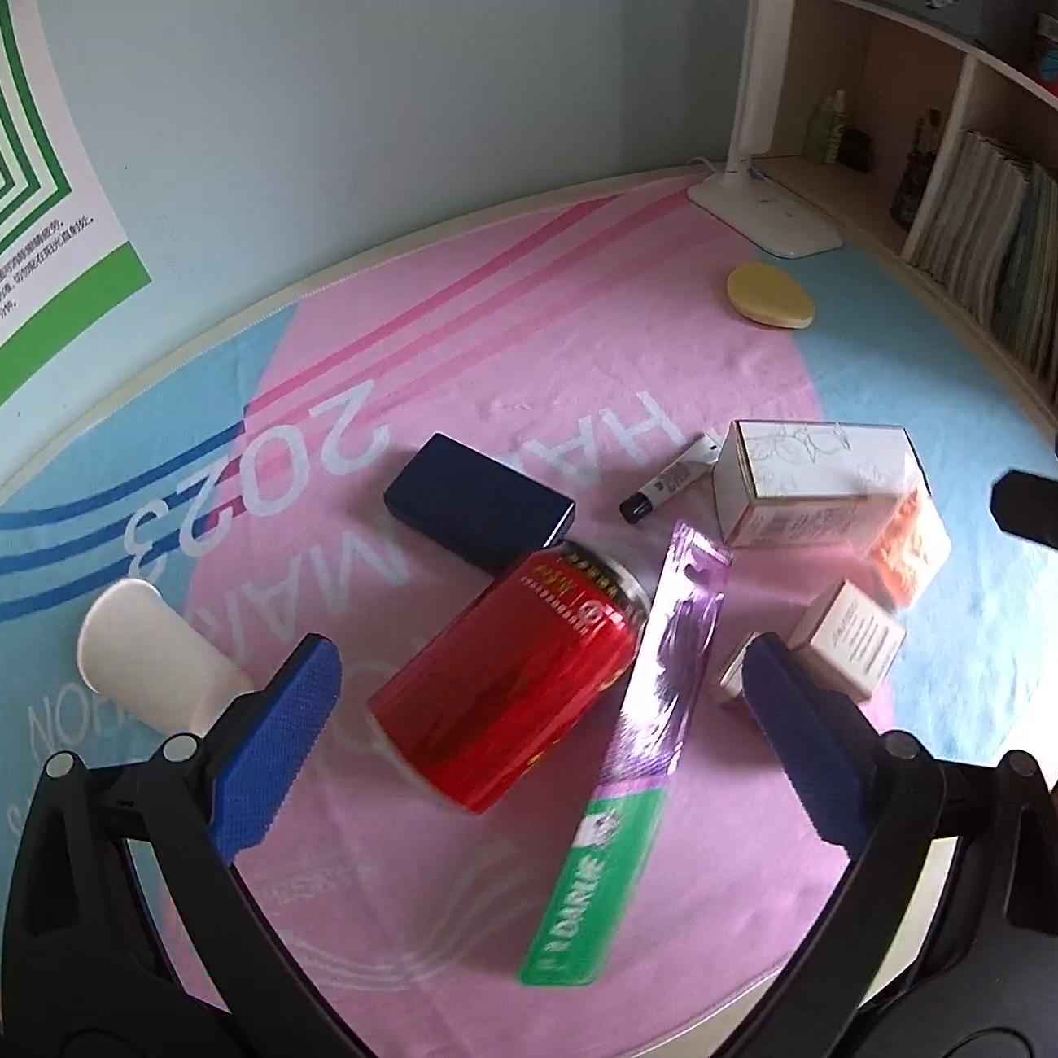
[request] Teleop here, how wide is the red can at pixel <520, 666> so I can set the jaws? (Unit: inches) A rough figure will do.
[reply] roughly 2 inches
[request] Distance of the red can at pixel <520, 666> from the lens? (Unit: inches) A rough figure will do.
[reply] roughly 7 inches
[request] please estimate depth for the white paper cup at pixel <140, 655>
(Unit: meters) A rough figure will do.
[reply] roughly 0.18 meters
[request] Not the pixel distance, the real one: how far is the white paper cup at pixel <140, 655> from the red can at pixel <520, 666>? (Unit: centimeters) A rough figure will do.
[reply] roughly 19 centimeters
